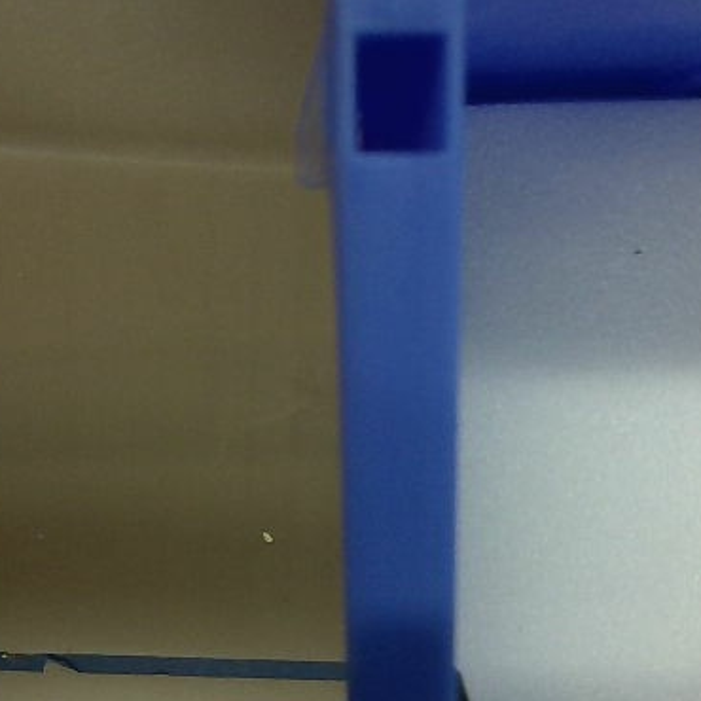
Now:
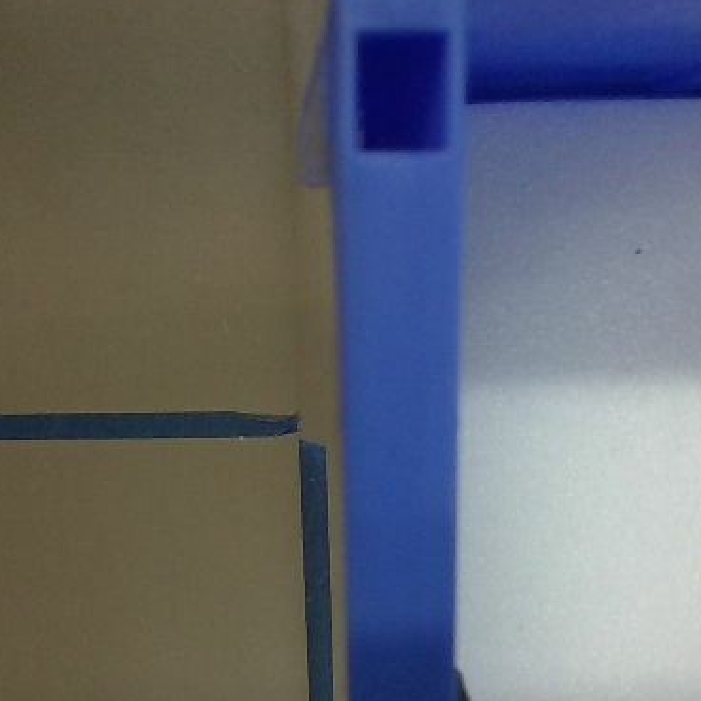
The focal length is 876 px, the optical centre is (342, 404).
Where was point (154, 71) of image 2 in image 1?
out of view
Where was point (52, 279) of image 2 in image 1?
out of view
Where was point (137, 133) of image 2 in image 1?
out of view
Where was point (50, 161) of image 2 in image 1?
out of view
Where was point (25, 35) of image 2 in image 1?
out of view
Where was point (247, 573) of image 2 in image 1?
out of view
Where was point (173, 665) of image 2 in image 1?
out of view
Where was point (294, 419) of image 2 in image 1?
out of view
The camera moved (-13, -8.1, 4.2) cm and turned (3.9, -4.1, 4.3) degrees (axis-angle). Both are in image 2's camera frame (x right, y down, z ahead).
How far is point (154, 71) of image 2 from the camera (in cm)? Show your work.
Same point in image 1: out of view, so can't triangulate
Depth: about 31.3 cm
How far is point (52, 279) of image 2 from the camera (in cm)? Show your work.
Same point in image 1: out of view, so can't triangulate
Depth: about 32.6 cm
